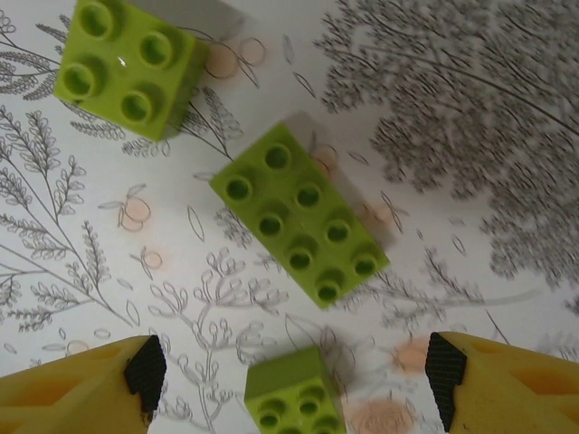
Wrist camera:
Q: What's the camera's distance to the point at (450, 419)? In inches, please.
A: I'd say 3.3 in.
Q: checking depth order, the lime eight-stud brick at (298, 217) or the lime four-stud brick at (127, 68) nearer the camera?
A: That's the lime four-stud brick.
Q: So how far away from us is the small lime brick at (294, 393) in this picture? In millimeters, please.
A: 132 mm, roughly.
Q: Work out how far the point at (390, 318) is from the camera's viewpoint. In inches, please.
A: Approximately 5.7 in.
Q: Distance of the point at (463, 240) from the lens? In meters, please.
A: About 0.135 m.
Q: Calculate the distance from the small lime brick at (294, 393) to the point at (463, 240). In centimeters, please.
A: Around 8.7 cm.
